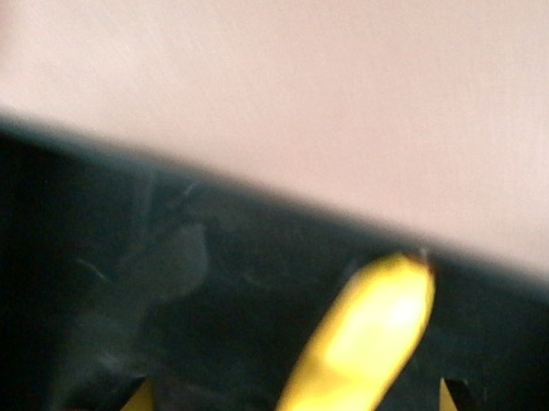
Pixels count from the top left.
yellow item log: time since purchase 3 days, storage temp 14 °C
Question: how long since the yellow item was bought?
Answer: 3 days

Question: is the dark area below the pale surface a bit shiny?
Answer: Yes, it shows faint reflections.

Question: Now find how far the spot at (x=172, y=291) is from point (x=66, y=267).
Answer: Estimated: 2.2 inches.

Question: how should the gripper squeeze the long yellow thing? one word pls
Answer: Gently

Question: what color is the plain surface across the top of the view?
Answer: It's a pale pinkish beige.

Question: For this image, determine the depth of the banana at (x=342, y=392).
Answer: The camera is 7.8 inches from the banana at (x=342, y=392).

